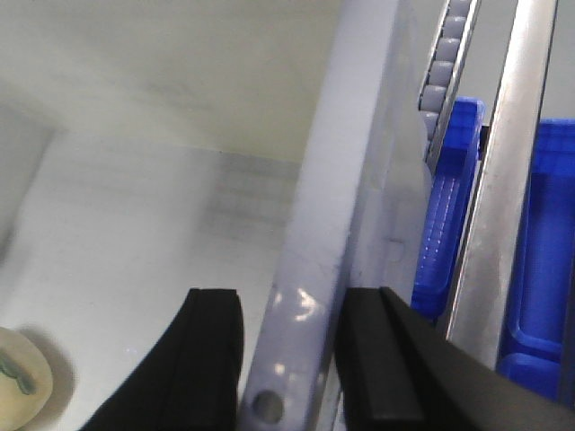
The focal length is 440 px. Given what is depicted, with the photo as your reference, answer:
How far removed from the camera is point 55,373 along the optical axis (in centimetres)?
35.8

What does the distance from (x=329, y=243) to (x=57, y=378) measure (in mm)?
340

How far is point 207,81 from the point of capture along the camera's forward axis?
0.289 m

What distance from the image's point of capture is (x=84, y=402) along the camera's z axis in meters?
0.339

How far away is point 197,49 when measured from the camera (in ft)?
0.843

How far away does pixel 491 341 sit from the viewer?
0.296 meters

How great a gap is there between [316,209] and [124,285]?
0.305 metres

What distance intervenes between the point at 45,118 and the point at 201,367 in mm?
422

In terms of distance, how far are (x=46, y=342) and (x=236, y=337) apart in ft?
1.130

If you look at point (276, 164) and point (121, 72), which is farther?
point (276, 164)

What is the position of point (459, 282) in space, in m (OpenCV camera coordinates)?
(0.125, 0.059, 0.324)

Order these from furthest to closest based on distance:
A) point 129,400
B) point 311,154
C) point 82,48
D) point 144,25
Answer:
point 82,48 → point 144,25 → point 311,154 → point 129,400

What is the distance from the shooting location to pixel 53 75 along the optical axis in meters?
0.342

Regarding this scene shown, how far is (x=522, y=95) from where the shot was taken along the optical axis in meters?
0.418

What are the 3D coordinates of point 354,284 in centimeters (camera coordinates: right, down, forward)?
(1.8, 2.2, 11.6)

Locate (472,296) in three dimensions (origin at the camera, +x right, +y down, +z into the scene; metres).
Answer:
(0.130, 0.067, 0.314)

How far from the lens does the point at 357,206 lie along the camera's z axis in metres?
0.110

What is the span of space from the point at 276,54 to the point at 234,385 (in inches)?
7.49

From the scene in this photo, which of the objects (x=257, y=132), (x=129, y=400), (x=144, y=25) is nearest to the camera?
(x=129, y=400)

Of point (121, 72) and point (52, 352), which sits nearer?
point (121, 72)

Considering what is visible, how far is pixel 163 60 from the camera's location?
27.9cm

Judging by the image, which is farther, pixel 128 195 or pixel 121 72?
pixel 128 195
